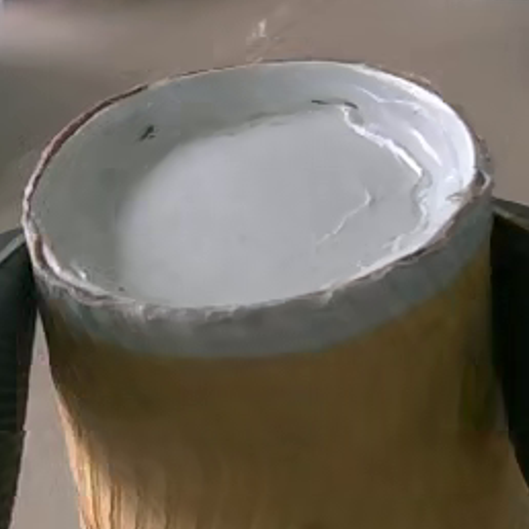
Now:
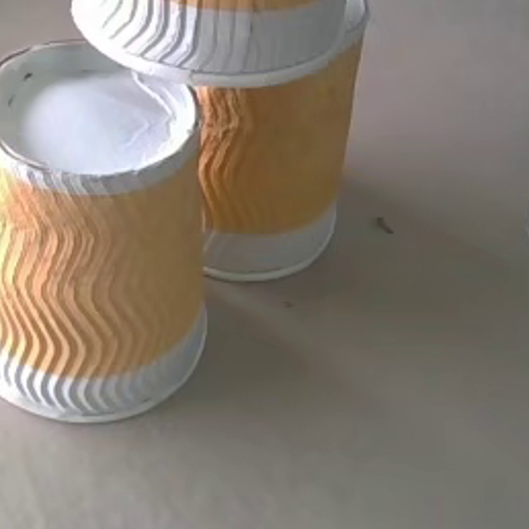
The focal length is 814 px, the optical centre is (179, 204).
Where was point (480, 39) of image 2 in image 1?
out of view
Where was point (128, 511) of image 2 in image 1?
out of view
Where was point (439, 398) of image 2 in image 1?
out of view
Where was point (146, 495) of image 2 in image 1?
out of view
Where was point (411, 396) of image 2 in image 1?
out of view
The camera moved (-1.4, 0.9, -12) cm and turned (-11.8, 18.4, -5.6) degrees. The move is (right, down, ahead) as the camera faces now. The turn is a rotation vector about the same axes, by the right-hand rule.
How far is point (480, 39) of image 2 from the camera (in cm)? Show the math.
Same point in image 1: out of view, so can't triangulate
Depth by eye ≈ 38.6 cm
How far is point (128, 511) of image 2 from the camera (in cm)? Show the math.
Same point in image 1: out of view, so can't triangulate
Depth by eye ≈ 20.5 cm
